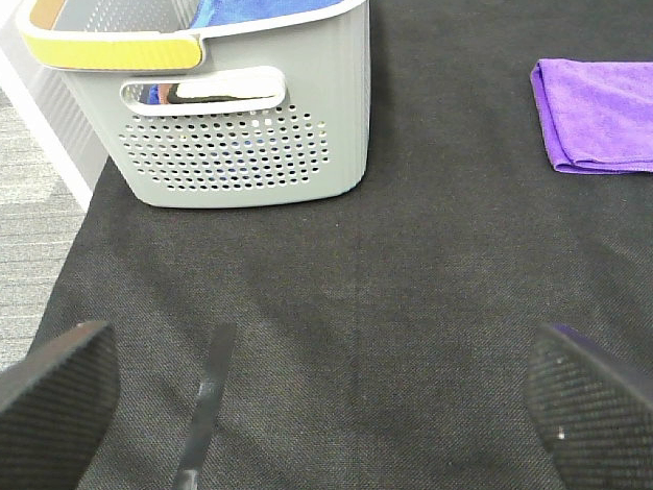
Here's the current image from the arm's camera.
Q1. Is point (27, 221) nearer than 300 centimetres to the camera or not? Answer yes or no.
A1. Yes

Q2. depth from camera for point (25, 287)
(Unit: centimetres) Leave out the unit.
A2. 124.4

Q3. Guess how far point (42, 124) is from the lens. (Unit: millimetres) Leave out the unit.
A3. 704

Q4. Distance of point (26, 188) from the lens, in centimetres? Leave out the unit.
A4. 145.2

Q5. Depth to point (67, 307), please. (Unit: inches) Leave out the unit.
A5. 16.3

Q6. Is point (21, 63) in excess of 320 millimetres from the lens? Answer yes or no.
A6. Yes

